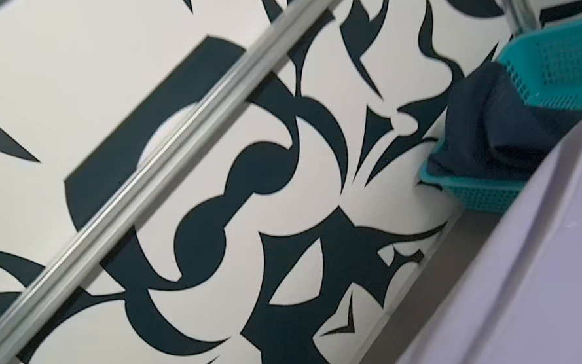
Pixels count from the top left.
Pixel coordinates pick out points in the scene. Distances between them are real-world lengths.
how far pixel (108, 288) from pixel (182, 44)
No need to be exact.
11 inches
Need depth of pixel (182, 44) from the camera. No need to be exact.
22 inches
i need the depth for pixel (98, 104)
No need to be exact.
20 inches
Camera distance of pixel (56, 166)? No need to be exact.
19 inches
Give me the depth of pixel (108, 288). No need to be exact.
21 inches
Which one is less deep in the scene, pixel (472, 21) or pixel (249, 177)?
Pixel (249, 177)
